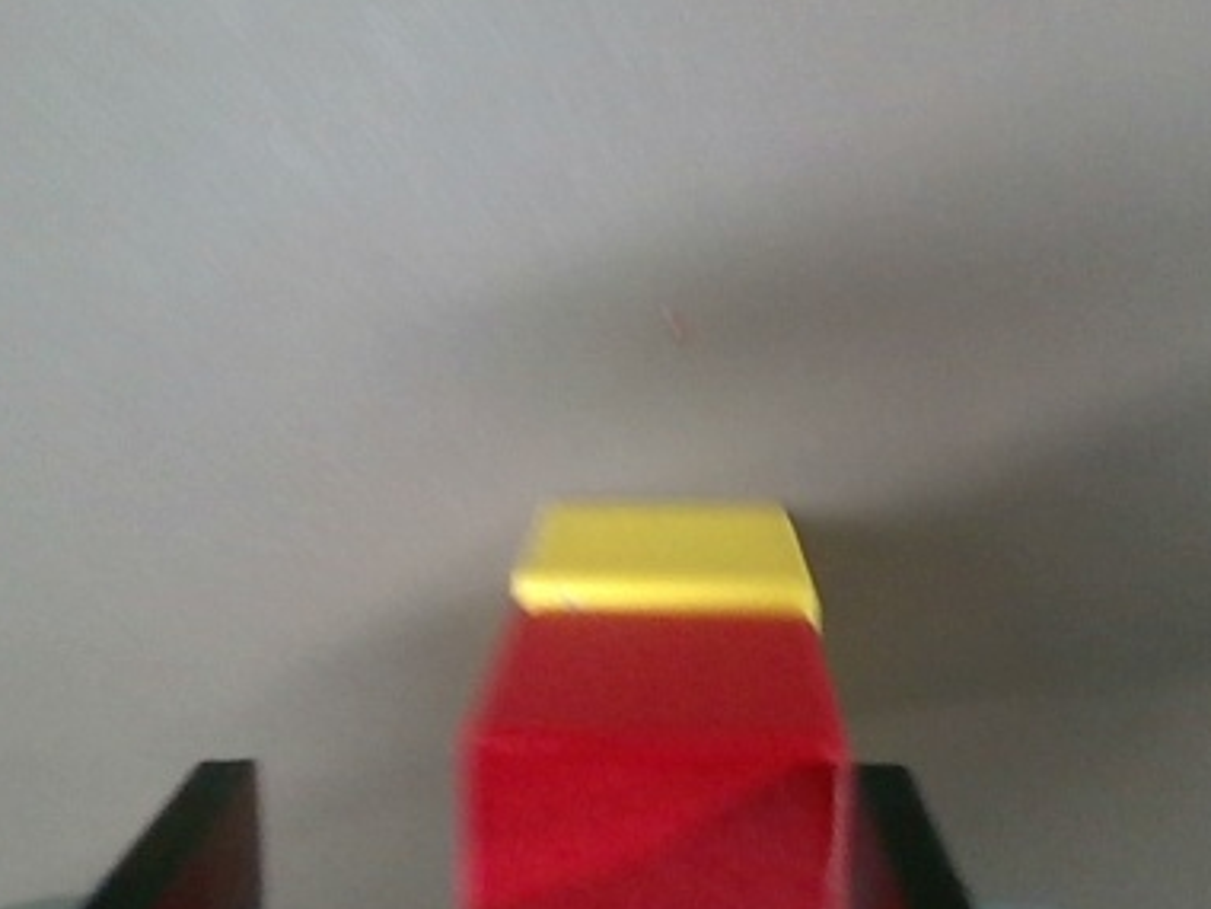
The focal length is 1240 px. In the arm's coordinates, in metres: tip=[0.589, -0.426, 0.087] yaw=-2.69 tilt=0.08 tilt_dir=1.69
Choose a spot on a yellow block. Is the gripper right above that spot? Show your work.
Yellow block: at (664, 559)
Spot straight below the gripper: (556, 795)
Offset right in the picture ≈ 0.015 m
Offset up in the picture ≈ 0.010 m
Picture right, in the arm's axes = (cos(yaw), sin(yaw)) = (cos(-2.69), sin(-2.69)) = (-0.900, -0.436)
Picture up, in the arm's axes = (-sin(yaw), cos(yaw)) = (0.436, -0.900)
Move = offset right × picture right + offset up × picture up = 0.015 × (-0.900, -0.436) + 0.010 × (0.436, -0.900) = (-0.009, -0.016) m
Target = tip + move = (0.589, -0.426) + (-0.009, -0.016) = (0.580, -0.442) m
Length of the move = √((-0.009)² + (-0.016)²) = 0.018 m
Lined up (within 0.02 m)? 0.018 < 0.02, so yes
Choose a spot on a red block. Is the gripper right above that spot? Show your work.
Red block: at (654, 888)
Spot straight below the gripper: (556, 795)
Offset right in the picture ≈ 0.014 m
Offset up in the picture ≈ -0.013 m
Picture right, in the arm's axes = (cos(yaw), sin(yaw)) = (cos(-2.69), sin(-2.69)) = (-0.900, -0.436)
Picture up, in the arm's axes = (-sin(yaw), cos(yaw)) = (0.436, -0.900)
Move = offset right × picture right + offset up × picture up = 0.014 × (-0.900, -0.436) + (-0.013) × (0.436, -0.900) = (-0.018, 0.006) m
Target = tip + move = (0.589, -0.426) + (-0.018, 0.006) = (0.571, -0.420) m
Length of the move = √((-0.018)² + 0.006²) = 0.019 m
Lined up (within 0.02 m)? 0.019 < 0.02, so yes
